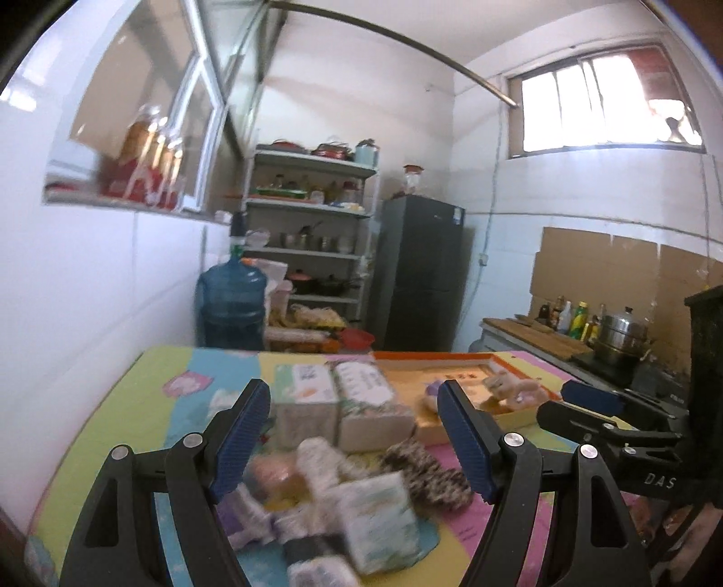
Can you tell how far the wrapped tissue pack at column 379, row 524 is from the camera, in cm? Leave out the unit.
15.9

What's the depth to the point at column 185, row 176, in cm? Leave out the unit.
86.4

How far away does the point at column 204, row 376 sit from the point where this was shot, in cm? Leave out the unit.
38.8

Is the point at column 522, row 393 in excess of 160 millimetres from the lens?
yes

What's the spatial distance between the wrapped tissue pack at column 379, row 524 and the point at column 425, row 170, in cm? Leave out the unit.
291.4

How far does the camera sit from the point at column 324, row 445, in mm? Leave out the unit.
232

